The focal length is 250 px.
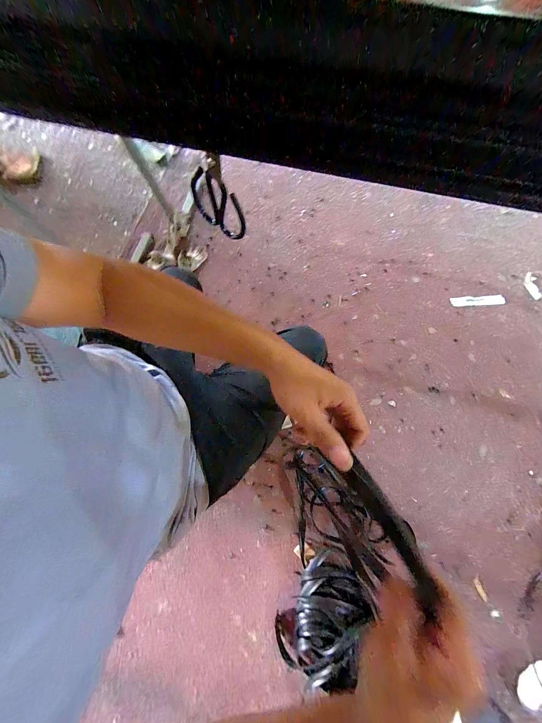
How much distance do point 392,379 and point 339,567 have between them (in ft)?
2.341

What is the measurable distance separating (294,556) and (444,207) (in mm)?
1714

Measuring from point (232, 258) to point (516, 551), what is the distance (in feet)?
5.446

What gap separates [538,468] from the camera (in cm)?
97.2

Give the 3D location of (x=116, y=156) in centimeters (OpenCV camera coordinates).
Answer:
(-80.4, -106.5, 130.1)

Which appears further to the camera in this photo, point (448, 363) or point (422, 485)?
point (448, 363)

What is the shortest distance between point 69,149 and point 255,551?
224.8 cm

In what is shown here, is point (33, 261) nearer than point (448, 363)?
Yes

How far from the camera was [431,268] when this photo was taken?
1.172 m

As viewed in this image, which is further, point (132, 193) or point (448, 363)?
point (132, 193)

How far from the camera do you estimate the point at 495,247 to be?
46.82 inches

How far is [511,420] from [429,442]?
13.51 inches

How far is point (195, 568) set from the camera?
928 mm

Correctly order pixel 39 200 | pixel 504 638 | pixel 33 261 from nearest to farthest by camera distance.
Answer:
pixel 33 261, pixel 504 638, pixel 39 200

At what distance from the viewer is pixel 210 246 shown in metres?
1.260

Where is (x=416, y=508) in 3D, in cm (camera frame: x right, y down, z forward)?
(55.3, 56.1, 95.3)

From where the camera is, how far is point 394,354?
1077mm

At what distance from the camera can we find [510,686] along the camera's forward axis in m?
0.811

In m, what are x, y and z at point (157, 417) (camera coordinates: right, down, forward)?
(-0.153, 0.076, 0.339)

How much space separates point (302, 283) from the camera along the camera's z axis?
118.7 centimetres

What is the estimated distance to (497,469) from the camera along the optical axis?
0.963m

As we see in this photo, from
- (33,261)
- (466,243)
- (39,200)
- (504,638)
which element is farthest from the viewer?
(39,200)

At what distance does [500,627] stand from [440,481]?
18.91 inches
